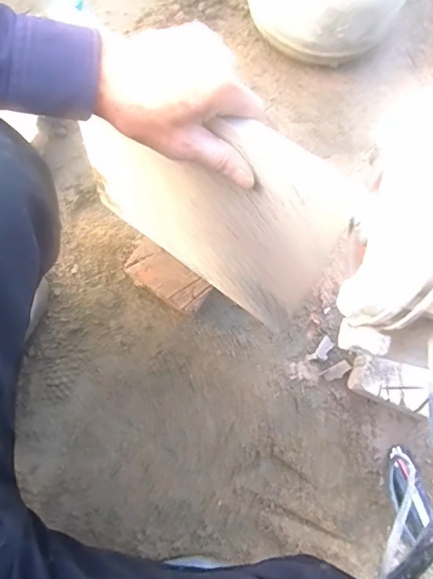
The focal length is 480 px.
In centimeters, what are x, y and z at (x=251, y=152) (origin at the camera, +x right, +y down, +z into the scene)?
(2.5, -10.3, 35.7)

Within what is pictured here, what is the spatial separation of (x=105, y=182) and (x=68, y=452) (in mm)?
359

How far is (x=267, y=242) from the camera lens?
445 mm

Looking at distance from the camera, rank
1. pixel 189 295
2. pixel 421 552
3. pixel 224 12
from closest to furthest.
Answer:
pixel 421 552
pixel 189 295
pixel 224 12

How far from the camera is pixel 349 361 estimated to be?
0.68 meters

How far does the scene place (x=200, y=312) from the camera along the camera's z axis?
683 mm

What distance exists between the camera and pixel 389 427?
2.196ft

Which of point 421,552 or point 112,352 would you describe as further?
point 112,352

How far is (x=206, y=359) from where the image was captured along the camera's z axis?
677mm

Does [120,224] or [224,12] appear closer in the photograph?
[120,224]

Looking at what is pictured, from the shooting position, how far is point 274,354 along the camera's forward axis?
2.236 ft

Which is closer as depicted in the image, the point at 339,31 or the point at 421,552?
the point at 421,552

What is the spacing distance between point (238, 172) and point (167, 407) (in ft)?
1.30

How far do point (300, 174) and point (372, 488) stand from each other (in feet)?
1.58

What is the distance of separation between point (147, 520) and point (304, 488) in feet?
0.69

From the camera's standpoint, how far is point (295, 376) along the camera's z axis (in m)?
0.68

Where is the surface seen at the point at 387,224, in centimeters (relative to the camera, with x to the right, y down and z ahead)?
(9.8, -3.8, 28.3)

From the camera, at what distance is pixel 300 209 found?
0.37 m

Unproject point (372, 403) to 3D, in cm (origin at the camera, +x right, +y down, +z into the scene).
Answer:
(21.3, 15.6, 67.9)

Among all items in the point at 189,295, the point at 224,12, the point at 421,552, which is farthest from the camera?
the point at 224,12

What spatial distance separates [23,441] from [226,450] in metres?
0.27

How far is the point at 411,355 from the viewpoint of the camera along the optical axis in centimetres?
32.9

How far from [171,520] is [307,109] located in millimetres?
638
